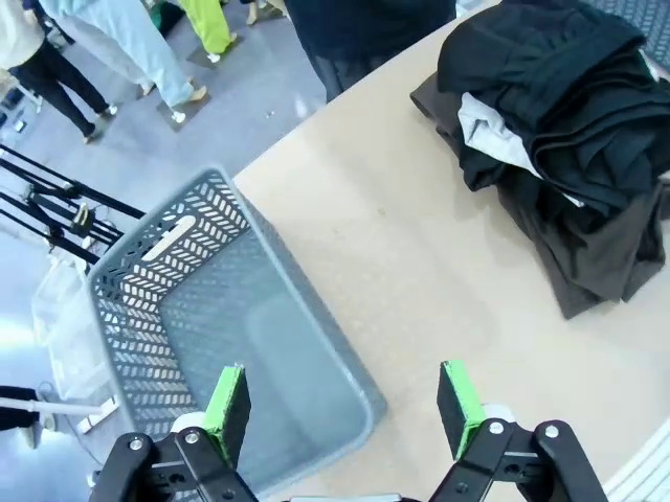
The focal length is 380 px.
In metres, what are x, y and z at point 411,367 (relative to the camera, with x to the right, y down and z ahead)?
(0.081, 0.118, 0.373)

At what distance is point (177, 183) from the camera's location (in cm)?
181.2

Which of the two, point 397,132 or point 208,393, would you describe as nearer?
point 208,393

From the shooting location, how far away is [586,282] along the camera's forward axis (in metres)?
0.30

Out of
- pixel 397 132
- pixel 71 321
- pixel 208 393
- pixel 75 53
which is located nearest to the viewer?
pixel 208 393

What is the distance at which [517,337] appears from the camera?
1.140 feet

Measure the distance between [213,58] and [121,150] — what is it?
2.688ft

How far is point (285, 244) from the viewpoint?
18.24 inches

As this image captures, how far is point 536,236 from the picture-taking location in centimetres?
35.1

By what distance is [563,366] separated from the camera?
0.32 meters

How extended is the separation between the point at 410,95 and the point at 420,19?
10.94 inches

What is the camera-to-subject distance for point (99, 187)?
2056mm

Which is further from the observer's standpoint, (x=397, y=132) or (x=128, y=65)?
(x=128, y=65)

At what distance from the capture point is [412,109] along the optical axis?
0.47m

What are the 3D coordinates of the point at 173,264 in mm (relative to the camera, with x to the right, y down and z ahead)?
(-204, 13, 451)

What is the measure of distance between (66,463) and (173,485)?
2.39 metres

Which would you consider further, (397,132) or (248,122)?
(248,122)

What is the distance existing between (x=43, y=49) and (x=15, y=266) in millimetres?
1541

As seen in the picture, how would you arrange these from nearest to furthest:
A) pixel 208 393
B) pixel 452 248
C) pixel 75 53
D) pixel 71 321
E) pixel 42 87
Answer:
pixel 452 248 < pixel 208 393 < pixel 71 321 < pixel 42 87 < pixel 75 53

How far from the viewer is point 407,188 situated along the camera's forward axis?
1.425 feet

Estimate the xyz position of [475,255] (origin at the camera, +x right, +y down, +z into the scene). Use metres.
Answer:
(0.153, 0.002, 0.386)

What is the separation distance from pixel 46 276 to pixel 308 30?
7.253 ft

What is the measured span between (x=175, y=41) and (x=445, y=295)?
2.87 meters
